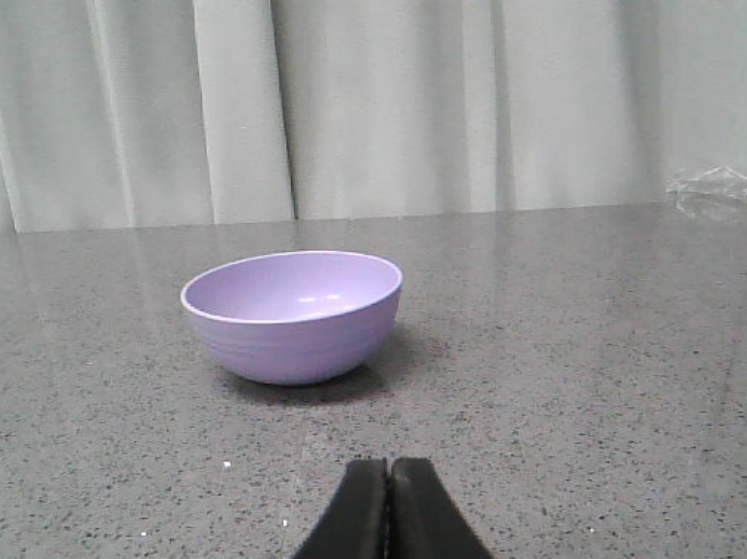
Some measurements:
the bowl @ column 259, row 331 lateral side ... Left
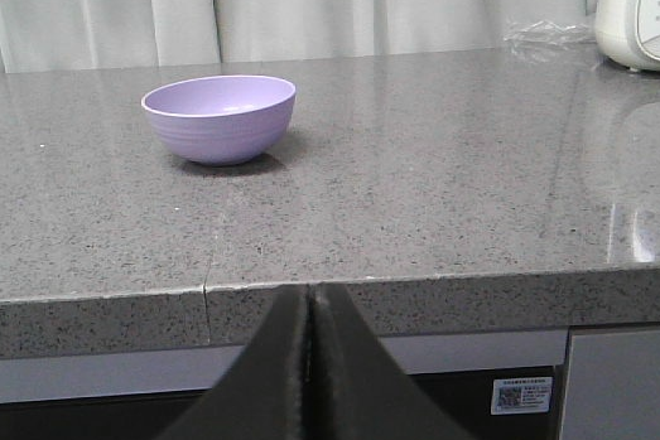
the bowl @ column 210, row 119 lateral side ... Left
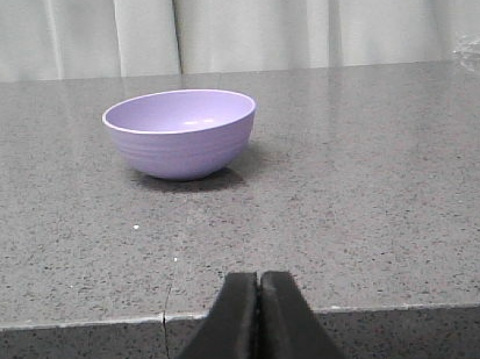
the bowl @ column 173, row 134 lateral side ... Left
